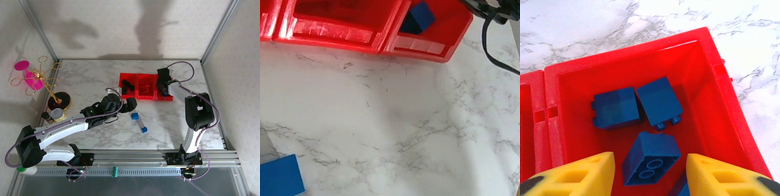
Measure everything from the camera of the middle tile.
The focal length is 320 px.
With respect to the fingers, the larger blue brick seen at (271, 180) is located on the left.
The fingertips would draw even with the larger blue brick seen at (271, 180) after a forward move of 10.4 cm.
